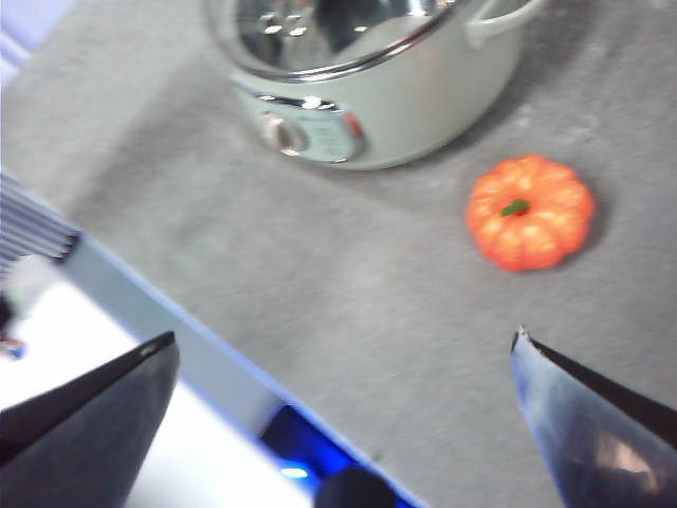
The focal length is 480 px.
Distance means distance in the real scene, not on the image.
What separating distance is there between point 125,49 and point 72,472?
2.274 ft

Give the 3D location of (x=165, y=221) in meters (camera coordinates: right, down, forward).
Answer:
(-0.191, -0.032, 0.503)

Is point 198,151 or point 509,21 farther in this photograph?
point 198,151

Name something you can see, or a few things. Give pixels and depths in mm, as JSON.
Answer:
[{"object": "pumpkin", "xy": [528, 212], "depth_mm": 322}]

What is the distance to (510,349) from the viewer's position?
1.126ft

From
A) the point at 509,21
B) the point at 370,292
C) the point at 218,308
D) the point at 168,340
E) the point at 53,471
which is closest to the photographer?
the point at 53,471

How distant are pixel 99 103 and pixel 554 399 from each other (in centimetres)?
67.0

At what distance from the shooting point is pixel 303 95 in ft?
1.096

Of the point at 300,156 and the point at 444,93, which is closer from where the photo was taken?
the point at 444,93

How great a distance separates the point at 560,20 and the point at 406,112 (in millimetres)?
203

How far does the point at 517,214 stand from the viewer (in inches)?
12.75

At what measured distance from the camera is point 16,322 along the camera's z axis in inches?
20.05

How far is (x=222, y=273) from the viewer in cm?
45.3

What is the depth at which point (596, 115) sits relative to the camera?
1.270 ft

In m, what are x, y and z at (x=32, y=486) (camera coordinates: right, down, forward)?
(-0.050, 0.037, 0.076)

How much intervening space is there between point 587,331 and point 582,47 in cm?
25.1

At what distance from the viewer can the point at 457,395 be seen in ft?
1.127

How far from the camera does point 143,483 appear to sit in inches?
15.48
